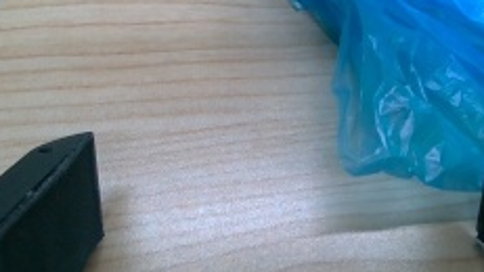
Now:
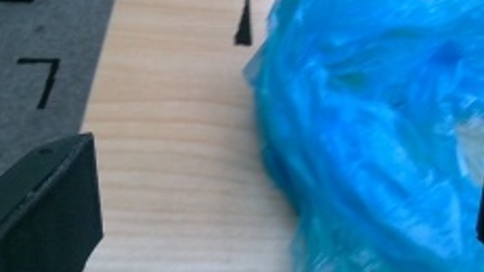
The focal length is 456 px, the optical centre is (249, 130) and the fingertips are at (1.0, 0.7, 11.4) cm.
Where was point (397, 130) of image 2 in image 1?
out of view
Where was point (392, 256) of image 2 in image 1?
out of view
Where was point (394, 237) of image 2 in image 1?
out of view
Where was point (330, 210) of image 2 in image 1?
[390, 16]
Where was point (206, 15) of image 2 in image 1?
out of view
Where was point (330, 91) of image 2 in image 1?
out of view
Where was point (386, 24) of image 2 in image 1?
out of view
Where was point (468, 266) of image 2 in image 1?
out of view
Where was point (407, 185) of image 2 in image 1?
out of view
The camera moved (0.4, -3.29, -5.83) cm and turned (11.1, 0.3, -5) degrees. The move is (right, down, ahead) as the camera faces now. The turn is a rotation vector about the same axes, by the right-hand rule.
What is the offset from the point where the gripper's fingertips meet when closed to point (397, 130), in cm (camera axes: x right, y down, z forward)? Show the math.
Same point in image 1: out of view, so can't triangulate
Estimated depth ≈ 19.3 cm
Right of the camera = (x - centre x) * depth / focal length = (397 - 249) * 19.3 / 456 = 6.3 cm
Down from the camera = (y - centre y) * depth / focal length = (130 - 130) * 19.3 / 456 = 0.0 cm
From the fingertips = (right, down, depth) - fingertips = (6.3, 0.0, 19.3) - (1.0, 0.7, 11.4) = (5.3, -0.7, 7.9) cm
Would closing now pinch that exact spot? no
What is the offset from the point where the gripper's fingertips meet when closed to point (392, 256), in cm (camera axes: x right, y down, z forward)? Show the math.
Same point in image 1: out of view, so can't triangulate
Estimated depth ≈ 16.0 cm
Right of the camera = (x - centre x) * depth / focal length = (392 - 249) * 16.0 / 456 = 5.0 cm
Down from the camera = (y - centre y) * depth / focal length = (256 - 130) * 16.0 / 456 = 4.4 cm
From the fingertips = (right, down, depth) - fingertips = (5.0, 4.4, 16.0) - (1.0, 0.7, 11.4) = (4.0, 3.7, 4.6) cm
Would closing now pinch that exact spot? no
